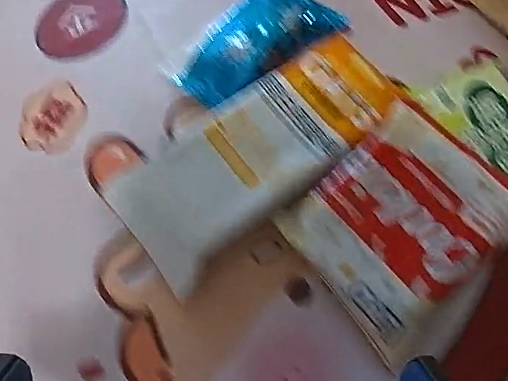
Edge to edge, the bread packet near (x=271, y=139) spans 4 centimetres.
